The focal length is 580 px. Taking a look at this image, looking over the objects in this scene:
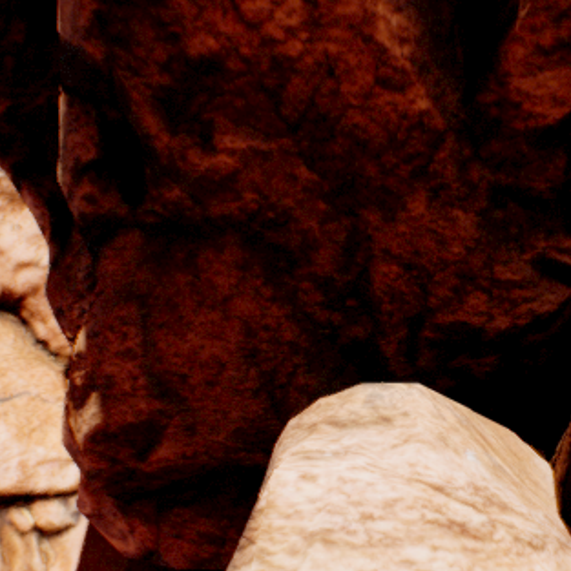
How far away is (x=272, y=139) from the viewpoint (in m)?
5.12

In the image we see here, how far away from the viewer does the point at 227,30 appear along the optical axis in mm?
4556

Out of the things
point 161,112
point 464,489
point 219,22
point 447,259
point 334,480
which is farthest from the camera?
point 447,259

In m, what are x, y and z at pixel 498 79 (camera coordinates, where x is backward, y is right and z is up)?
(-4.72, 1.72, 1.61)

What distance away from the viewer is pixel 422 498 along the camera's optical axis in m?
2.93

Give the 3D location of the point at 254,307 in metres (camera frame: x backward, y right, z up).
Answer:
(-5.88, -0.26, -0.25)

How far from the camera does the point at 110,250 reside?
5.88m

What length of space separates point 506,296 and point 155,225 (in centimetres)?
337

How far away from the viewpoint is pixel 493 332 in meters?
5.62

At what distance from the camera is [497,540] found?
112 inches

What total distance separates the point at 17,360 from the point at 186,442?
1229 cm

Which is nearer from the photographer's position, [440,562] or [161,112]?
[440,562]

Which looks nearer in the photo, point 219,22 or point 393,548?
point 393,548

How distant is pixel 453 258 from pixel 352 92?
5.68ft

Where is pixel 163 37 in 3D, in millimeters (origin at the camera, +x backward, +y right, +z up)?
(-4729, -786, 1690)

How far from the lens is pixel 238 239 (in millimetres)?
5788

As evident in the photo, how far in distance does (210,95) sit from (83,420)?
136 inches

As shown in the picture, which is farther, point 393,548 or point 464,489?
point 464,489

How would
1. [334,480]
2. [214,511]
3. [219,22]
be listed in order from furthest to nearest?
1. [214,511]
2. [219,22]
3. [334,480]

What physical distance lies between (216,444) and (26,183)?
19.4 ft

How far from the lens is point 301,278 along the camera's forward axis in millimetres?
5816

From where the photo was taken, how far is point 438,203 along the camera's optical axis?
532 cm

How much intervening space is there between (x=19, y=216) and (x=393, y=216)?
16.3m
